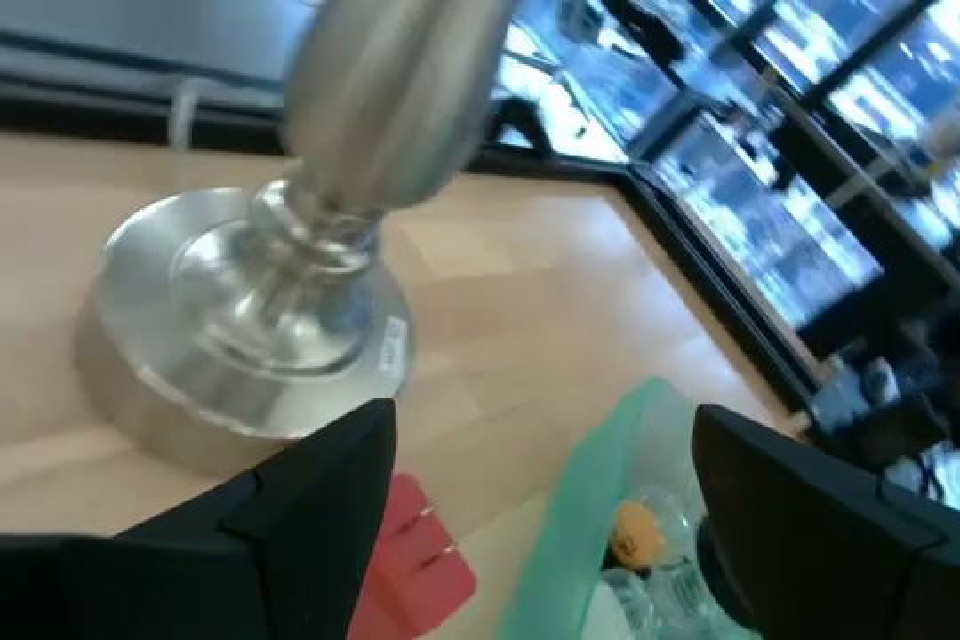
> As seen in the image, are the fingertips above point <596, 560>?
yes
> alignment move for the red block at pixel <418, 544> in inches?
1.3 left, 2.8 down
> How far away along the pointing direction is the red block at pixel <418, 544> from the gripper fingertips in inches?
2.0
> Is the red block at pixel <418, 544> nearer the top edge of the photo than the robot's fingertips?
no
